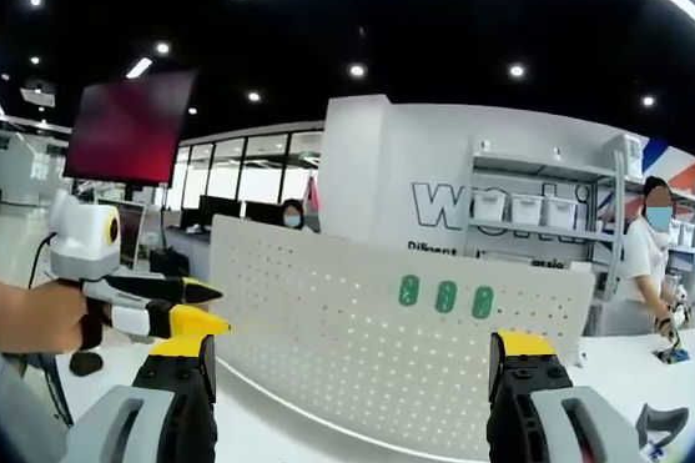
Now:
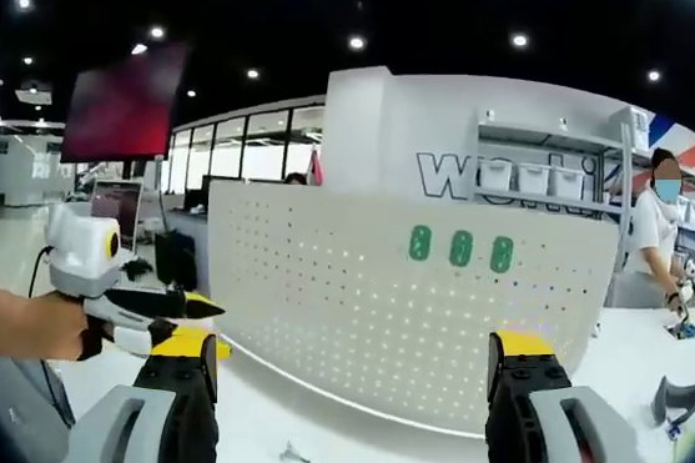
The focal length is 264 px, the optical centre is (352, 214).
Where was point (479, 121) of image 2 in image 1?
[474, 152]
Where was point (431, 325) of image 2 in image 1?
[417, 362]
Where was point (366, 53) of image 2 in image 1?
[366, 81]
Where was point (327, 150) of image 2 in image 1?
[324, 177]
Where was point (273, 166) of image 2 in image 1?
[270, 190]
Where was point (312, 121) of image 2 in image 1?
[310, 146]
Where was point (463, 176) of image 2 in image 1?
[457, 207]
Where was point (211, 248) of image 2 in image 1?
[212, 278]
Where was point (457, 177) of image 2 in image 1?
[451, 208]
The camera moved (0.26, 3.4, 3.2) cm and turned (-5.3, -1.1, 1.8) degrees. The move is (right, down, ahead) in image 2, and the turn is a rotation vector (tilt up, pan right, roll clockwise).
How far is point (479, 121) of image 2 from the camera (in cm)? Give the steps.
In image 1: (474, 152)
Lens distortion: too large to triangulate
Depth ≈ 186.3 cm
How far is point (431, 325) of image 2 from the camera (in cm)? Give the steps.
In image 1: (417, 362)
Lens distortion: too large to triangulate
Depth ≈ 31.6 cm
